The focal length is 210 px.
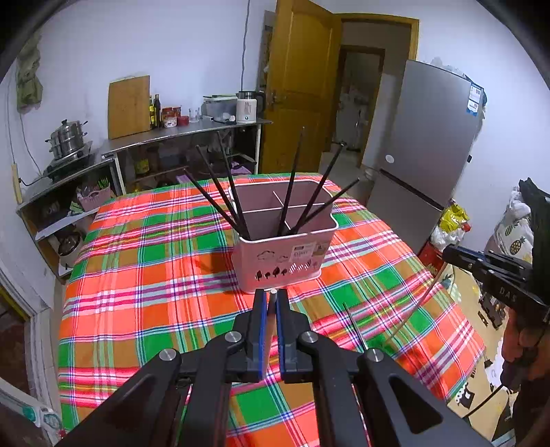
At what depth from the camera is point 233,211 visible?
0.874ft

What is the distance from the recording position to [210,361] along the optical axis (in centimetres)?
6.5

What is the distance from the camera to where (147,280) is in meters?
0.31

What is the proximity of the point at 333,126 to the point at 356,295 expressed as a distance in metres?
3.57

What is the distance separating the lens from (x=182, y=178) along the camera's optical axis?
1445mm

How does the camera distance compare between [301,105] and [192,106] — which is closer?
[192,106]

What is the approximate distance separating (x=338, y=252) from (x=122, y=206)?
57.7 cm

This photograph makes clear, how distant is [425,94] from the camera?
708 mm

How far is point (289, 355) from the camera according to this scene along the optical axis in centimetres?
7.0

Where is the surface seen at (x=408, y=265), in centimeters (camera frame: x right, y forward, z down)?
(30.1, 39.6, 5.5)

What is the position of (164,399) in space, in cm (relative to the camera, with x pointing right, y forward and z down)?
(-3.3, 4.5, 4.9)

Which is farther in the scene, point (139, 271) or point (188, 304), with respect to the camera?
point (139, 271)

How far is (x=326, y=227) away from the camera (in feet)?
1.09

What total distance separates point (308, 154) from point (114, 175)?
179.4cm

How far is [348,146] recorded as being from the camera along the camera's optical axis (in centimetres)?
355.2

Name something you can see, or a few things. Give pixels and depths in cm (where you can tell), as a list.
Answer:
- plaid tablecloth [144,275]: 31.8 cm
- yellow door [299,93]: 150.0 cm
- grey fridge [423,151]: 88.8 cm
- pink divided utensil holder [285,261]: 31.2 cm
- pale wooden chopstick [270,327]
- steamer pot [67,141]

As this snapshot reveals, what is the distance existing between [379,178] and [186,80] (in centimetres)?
157.5

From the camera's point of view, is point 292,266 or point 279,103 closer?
point 292,266
